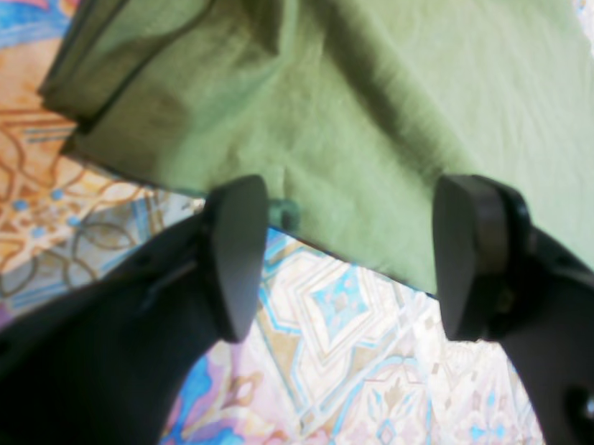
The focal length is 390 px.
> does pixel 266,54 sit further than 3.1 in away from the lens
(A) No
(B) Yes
B
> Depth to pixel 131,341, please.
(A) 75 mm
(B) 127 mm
A
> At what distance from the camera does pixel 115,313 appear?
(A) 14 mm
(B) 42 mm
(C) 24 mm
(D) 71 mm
D
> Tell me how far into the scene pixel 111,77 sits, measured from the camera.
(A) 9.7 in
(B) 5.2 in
B
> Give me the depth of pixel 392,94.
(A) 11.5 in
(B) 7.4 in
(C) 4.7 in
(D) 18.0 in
B
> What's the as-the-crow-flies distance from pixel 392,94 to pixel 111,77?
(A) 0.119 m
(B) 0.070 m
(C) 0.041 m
A
